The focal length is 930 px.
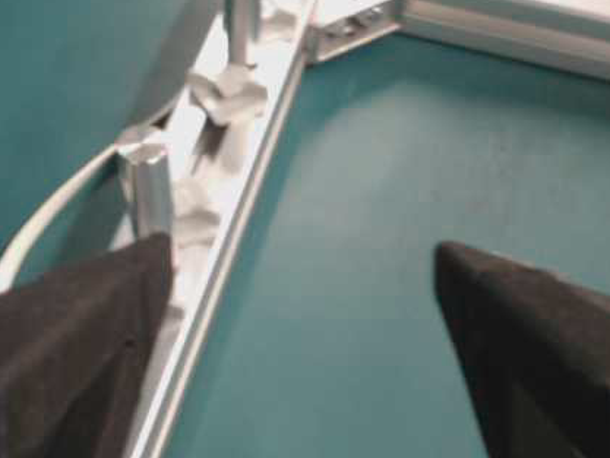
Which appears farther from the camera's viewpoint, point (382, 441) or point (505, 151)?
point (505, 151)

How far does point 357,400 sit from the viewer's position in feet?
0.884

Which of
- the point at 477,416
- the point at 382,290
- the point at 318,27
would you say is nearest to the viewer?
the point at 477,416

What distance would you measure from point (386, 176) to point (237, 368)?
8.6cm

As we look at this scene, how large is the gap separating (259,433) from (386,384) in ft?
0.132

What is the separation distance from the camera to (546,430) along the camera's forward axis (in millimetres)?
132

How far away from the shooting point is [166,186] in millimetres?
224

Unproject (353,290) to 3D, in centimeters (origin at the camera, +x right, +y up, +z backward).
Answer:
(1.5, -1.9, -28.9)

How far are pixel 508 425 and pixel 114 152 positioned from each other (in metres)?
0.205

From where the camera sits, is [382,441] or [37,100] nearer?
[382,441]

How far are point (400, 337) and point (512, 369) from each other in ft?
0.519

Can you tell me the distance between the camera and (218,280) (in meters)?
0.273

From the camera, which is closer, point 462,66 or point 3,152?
point 3,152

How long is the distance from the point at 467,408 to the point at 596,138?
0.117m

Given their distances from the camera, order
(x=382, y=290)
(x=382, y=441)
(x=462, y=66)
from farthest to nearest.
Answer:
(x=462, y=66) → (x=382, y=290) → (x=382, y=441)

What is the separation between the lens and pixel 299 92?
1.085ft

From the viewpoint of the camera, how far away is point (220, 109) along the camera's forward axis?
28.3 cm

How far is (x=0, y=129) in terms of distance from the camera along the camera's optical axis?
1.027 ft

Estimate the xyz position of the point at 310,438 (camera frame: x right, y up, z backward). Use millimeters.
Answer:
(2, -59, -262)

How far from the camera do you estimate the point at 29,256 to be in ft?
0.941

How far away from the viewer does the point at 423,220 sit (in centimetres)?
30.6

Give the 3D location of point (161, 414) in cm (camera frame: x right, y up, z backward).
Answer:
(-3.7, -4.8, -24.1)

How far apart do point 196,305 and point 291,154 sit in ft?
0.281
